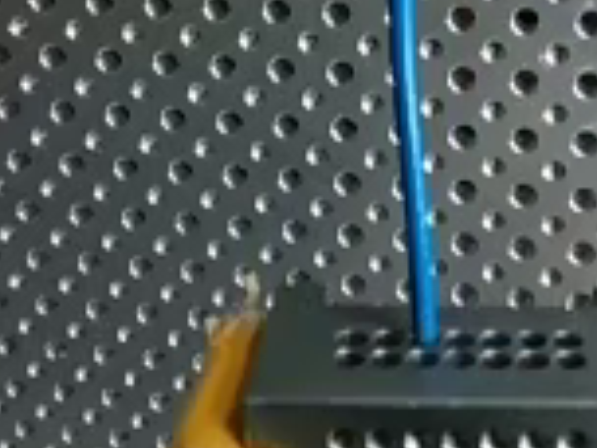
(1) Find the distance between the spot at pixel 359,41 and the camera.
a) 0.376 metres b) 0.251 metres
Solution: a
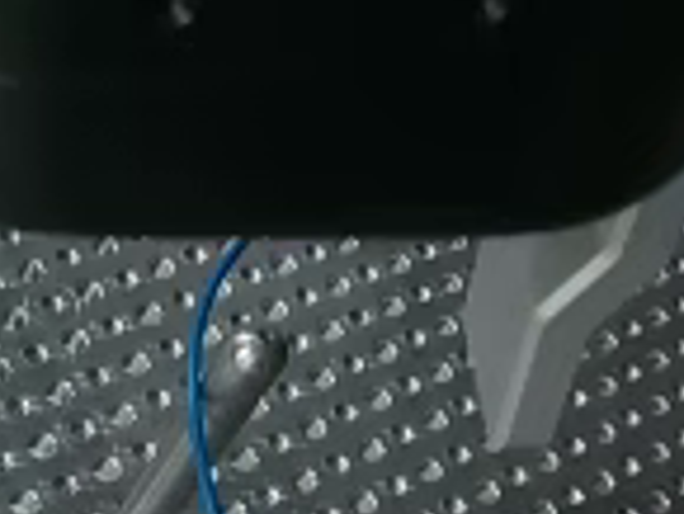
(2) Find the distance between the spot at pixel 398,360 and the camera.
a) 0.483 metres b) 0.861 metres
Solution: a
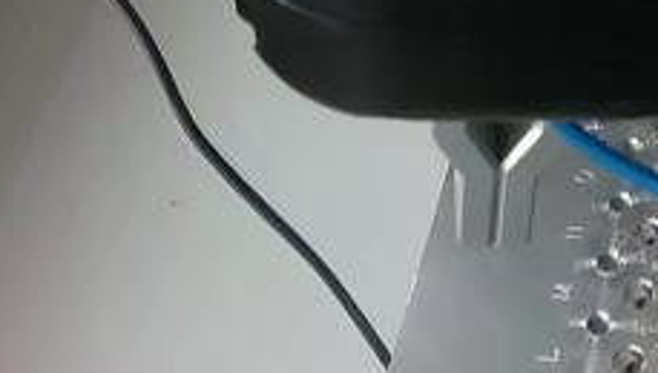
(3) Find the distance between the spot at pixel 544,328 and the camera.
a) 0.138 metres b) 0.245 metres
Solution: b
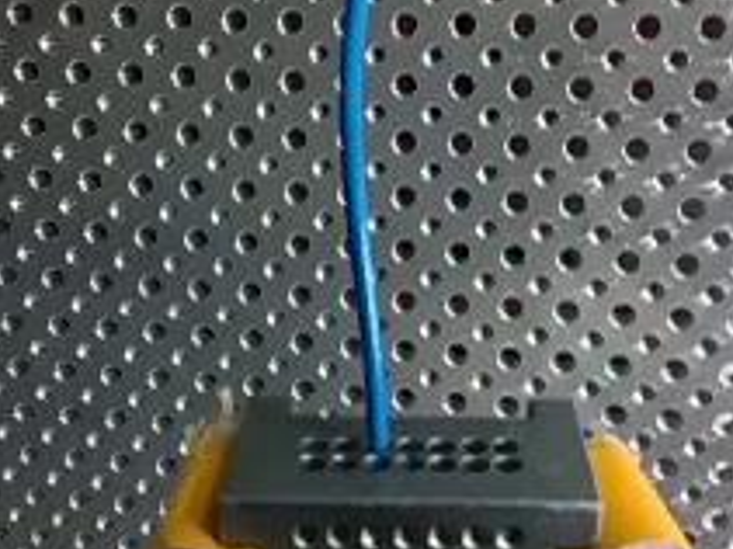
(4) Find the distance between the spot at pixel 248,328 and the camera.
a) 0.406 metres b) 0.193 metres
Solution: a
